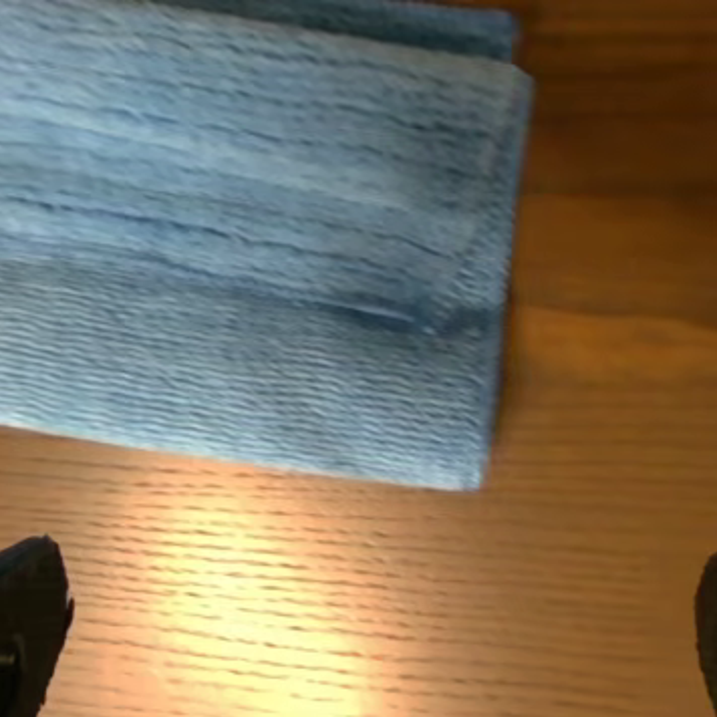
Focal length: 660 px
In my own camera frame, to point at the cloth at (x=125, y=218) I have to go up.
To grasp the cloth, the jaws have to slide left.
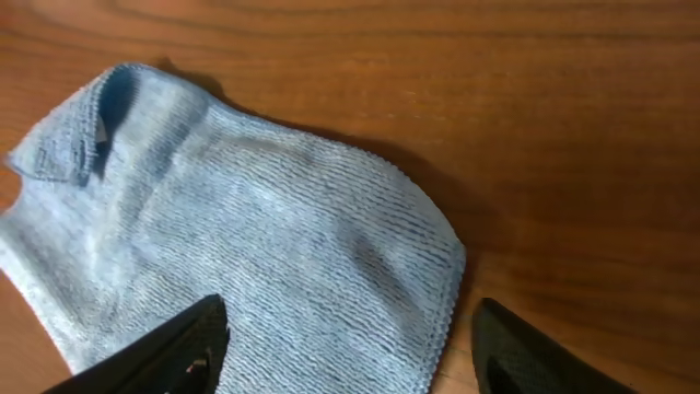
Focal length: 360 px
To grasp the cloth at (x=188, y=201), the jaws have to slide left.
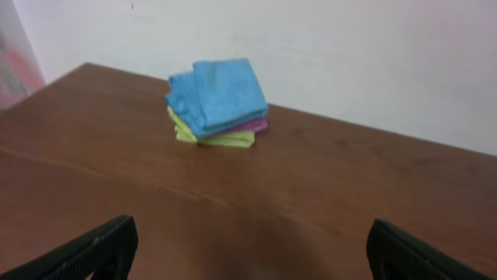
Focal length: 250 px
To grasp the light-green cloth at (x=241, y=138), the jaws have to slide left.
